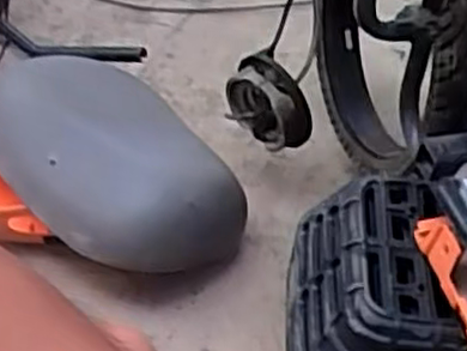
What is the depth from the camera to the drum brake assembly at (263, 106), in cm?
101.2
